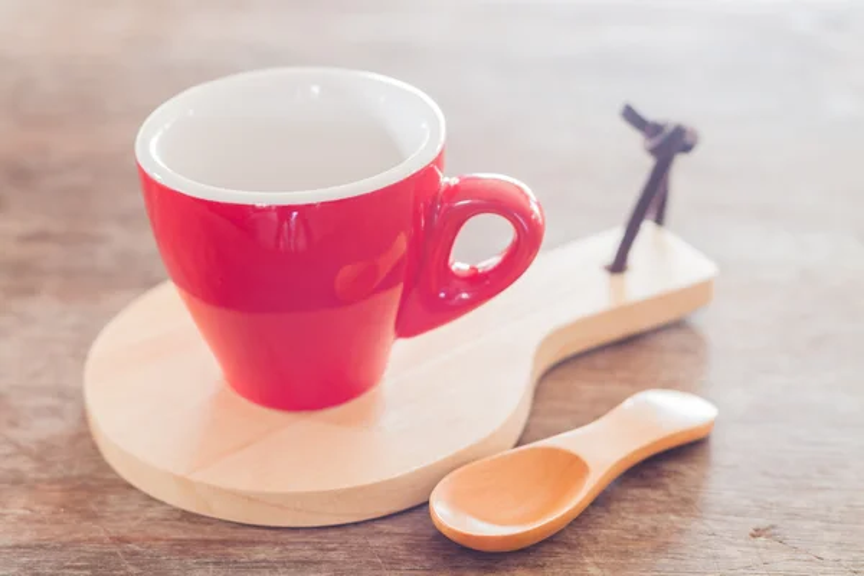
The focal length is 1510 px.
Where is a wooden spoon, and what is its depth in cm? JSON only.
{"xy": [562, 471], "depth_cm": 32.0}
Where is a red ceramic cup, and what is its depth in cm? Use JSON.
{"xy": [317, 226], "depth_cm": 29.9}
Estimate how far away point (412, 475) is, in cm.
31.5
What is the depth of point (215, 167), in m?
0.340
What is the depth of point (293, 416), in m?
0.332
